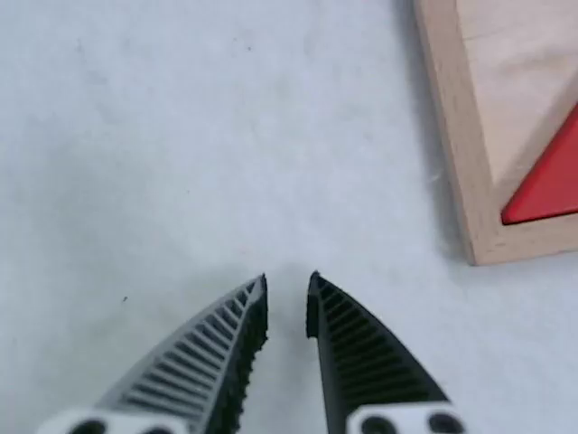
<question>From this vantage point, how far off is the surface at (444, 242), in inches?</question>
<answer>5.8</answer>
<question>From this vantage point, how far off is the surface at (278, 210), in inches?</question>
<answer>6.0</answer>
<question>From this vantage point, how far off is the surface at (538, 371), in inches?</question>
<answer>5.7</answer>
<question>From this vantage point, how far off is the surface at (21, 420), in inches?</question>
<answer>6.7</answer>
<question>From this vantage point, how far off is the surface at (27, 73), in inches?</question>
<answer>6.9</answer>
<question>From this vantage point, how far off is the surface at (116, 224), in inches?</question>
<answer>6.5</answer>
